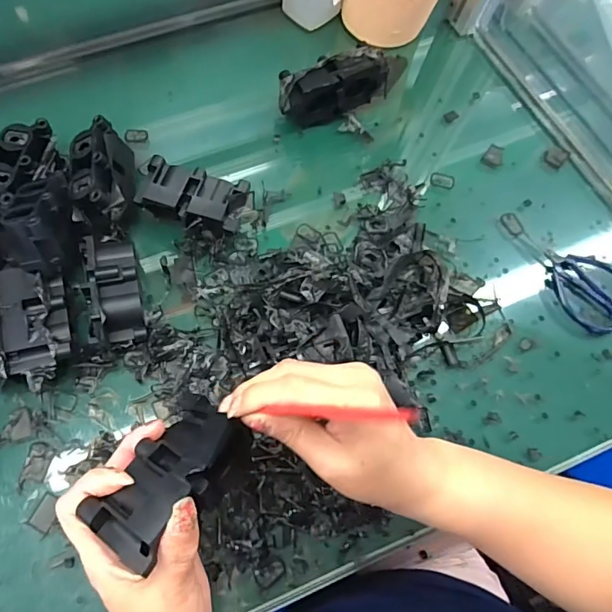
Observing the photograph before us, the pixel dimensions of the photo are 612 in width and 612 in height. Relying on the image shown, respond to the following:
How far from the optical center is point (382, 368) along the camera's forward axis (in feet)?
1.356

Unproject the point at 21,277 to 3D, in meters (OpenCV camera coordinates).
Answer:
(-0.238, -0.023, 0.362)

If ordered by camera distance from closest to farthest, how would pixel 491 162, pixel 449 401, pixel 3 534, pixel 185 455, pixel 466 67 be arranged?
pixel 185 455, pixel 3 534, pixel 449 401, pixel 491 162, pixel 466 67

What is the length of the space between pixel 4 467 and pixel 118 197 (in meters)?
0.248

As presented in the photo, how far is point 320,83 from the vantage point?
484 millimetres

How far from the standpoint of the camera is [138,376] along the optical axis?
38.9 centimetres

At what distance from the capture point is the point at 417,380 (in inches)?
17.13

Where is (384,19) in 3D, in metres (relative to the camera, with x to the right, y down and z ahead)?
(0.084, -0.325, 0.552)

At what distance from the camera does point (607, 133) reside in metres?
0.592

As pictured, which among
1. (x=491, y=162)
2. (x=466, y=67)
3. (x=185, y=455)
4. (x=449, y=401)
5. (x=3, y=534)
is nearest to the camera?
(x=185, y=455)

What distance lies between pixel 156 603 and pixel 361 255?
32.0 centimetres

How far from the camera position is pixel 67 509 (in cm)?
23.7

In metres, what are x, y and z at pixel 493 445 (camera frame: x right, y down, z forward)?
(0.154, 0.118, 0.425)

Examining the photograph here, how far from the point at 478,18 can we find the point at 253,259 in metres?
0.431

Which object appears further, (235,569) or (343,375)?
(235,569)

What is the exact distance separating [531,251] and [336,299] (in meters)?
0.217

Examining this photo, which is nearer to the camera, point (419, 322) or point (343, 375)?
point (343, 375)

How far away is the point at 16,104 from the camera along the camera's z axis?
56.3cm

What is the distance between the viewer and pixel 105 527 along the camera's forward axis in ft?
0.776

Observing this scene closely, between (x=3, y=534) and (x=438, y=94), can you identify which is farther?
(x=438, y=94)

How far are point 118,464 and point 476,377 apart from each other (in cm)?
32.0

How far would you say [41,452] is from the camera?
0.361m

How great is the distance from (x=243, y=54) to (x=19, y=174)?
1.374 ft
